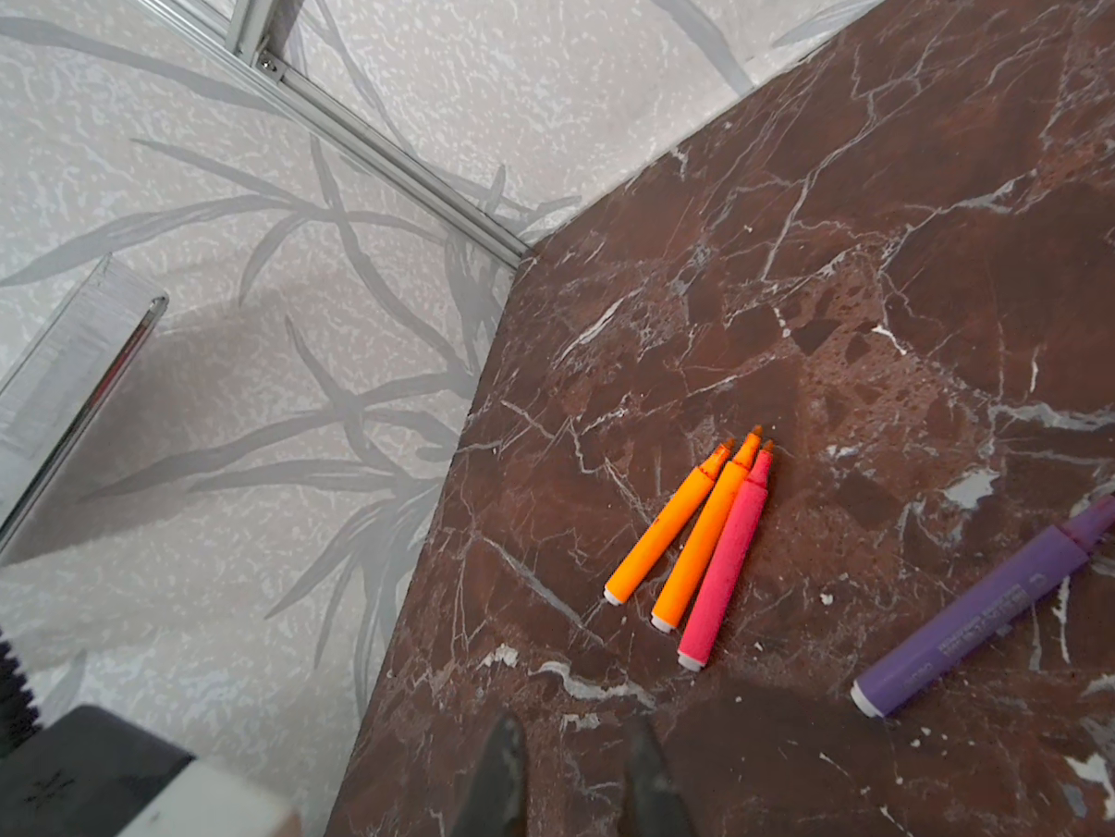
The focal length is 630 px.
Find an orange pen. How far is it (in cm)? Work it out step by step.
Pixel: (700, 481)
Opposite edges: (610, 600), (732, 441)
Span in the image = sqrt((732 - 610)**2 + (600 - 441)**2) = 200 px
Physical span ~ 12.0 cm
Depth = focal length * physical span / span in the image = 630 * 12.0 / 200 = 37.8 cm
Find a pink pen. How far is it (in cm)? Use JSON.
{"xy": [743, 519], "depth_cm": 34.1}
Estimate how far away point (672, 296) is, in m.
0.52
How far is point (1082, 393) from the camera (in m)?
0.25
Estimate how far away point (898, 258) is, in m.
0.35
